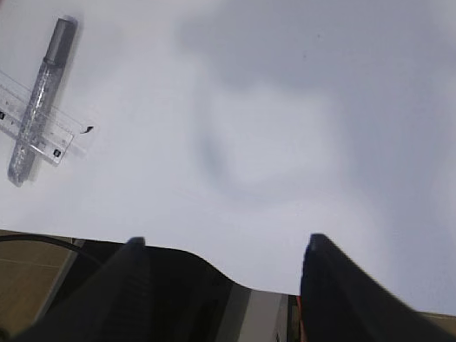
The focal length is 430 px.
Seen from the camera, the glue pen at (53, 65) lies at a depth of 12.0 in.
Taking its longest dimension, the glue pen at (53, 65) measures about 5.1 in.
